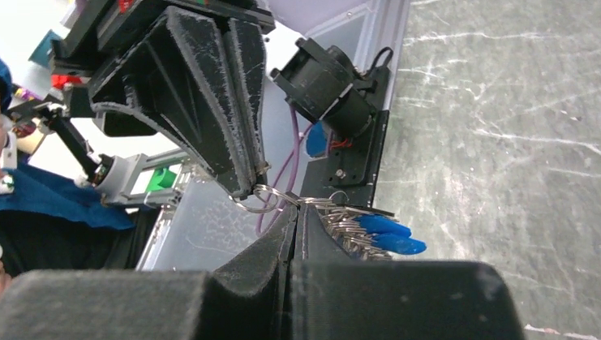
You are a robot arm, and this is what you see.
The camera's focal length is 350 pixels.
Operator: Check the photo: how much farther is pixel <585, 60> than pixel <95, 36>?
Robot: 160 millimetres.
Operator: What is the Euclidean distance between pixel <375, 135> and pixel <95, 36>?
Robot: 364 millimetres.
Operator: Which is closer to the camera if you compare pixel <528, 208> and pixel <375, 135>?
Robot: Pixel <528, 208>.
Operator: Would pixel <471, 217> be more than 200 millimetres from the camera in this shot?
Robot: Yep.
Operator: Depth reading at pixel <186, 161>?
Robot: 859 millimetres.
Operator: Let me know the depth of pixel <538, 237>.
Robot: 295 millimetres.
